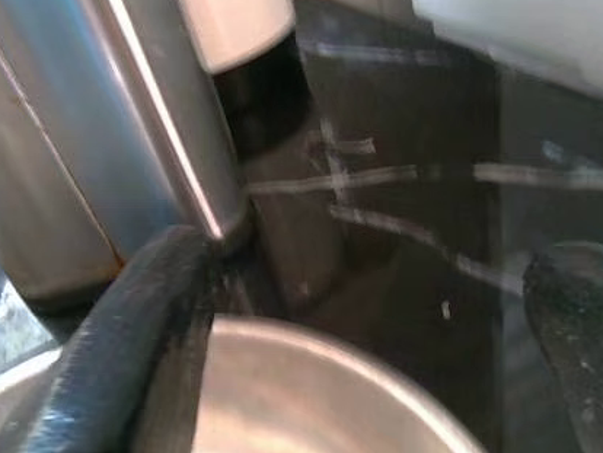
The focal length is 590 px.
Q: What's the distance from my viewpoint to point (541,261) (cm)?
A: Around 9.5 centimeters
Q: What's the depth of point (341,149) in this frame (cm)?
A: Around 29.2 centimeters
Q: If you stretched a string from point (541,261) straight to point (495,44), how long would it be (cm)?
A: Around 33.0 centimeters
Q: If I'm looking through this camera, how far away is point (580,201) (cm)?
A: Around 23.1 centimeters
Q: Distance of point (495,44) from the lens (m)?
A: Around 0.387 meters
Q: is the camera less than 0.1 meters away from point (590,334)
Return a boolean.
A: True
